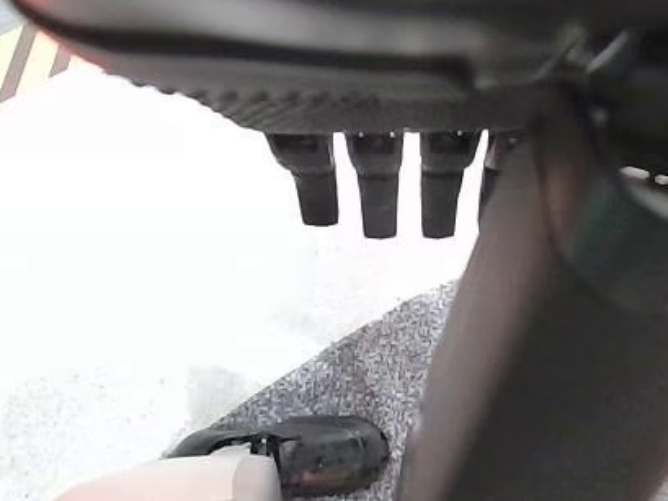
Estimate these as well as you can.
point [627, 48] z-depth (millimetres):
48
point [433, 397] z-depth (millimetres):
74
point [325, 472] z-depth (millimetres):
452
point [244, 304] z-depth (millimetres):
532
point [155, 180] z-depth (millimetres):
574
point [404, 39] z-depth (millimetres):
53
